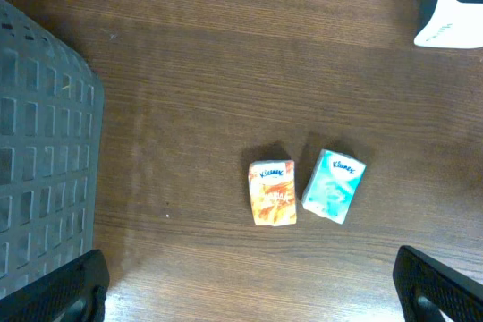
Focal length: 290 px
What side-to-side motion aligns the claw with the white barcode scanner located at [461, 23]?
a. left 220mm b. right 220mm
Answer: b
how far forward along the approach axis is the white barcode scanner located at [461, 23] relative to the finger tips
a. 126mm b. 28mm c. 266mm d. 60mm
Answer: c
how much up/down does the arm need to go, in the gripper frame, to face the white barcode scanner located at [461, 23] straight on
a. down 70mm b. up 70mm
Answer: b
